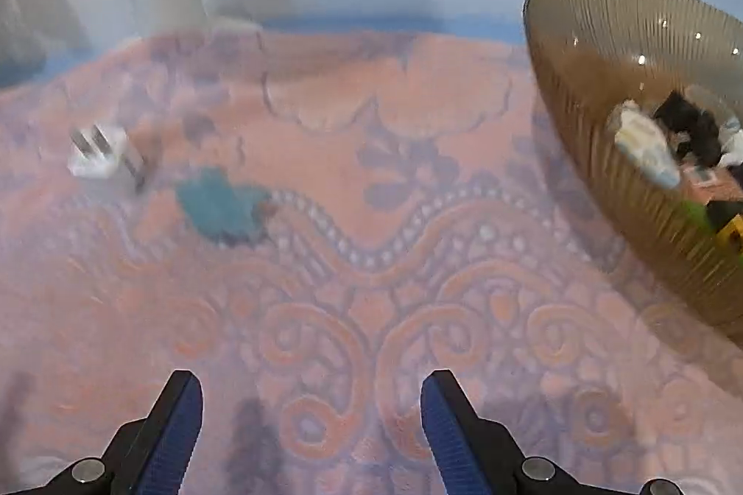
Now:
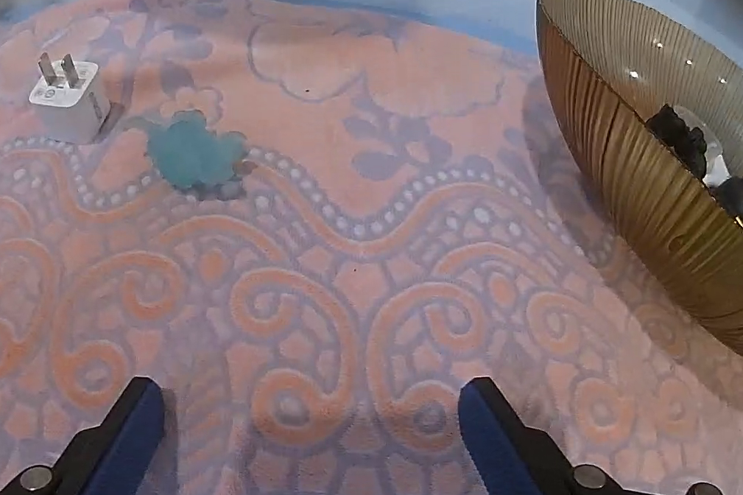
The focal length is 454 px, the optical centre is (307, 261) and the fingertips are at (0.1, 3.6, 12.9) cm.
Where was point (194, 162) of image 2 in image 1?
[218, 217]
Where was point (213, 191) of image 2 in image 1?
[239, 237]
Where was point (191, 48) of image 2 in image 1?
[210, 97]
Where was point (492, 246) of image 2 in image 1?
[495, 263]
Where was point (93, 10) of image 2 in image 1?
[118, 67]
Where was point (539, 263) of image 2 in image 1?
[542, 275]
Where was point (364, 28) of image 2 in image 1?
[373, 50]
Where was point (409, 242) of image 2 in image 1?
[416, 268]
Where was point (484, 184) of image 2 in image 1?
[490, 200]
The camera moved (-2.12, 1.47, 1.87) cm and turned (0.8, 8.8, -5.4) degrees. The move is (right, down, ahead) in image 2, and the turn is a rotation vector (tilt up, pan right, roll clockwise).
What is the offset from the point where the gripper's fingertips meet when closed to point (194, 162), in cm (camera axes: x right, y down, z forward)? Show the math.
Same point in image 1: (218, 217)
Lens distortion: small
Corrected for the turn = (218, 217) rotated by (-0.8, -8.8, 5.4) degrees = (148, 210)
Shift in y = 210 - 162 = 48 px
Pixels from centre = 210 - 261 = -51 px
Depth = (focal length · move down - pixels from centre · move ahead) / shift = (454 · 1.47 - (-51) · 1.87) / 48 = (667.38 - (-95.37)) / 48 = 762.75 / 48 = 15.9 cm
Right of the camera ≈ -4.1 cm
Down from the camera ≈ -3.6 cm
From the fingertips = (right, down, depth) - fingertips = (-4.1, -3.6, 15.9) - (0.1, 3.6, 12.9) = (-4.2, -7.2, 3.0) cm
Would closing now pinch that exact spot? no
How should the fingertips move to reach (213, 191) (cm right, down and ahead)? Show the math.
Same point in image 1: (239, 237)
Lens distortion: small
Corrected for the turn = (239, 237) rotated by (-0.8, -8.8, 5.4) degrees = (168, 233)
Shift in x = 168 - 213 = -45 px
Pixels from centre = 168 - 307 = -139 px
Depth = (focal length · move right - pixels from centre · move ahead) / shift = (454 · (-2.12) - (-139) · 1.87) / (-45) = (-962.48 - (-259.93)) / (-45) = -702.55 / (-45) = 15.6 cm
Right of the camera = (x - centre x) · depth / focal length = (213 - 307) · 15.6 / 454 = -3.2 cm
Down from the camera = (y - centre y) · depth / focal length = (191 - 261) · 15.6 / 454 = -2.4 cm
From the fingertips = (right, down, depth) - fingertips = (-3.2, -2.4, 15.6) - (0.1, 3.6, 12.9) = (-3.3, -6.0, 2.7) cm
Would closing now pinch that exact spot? no
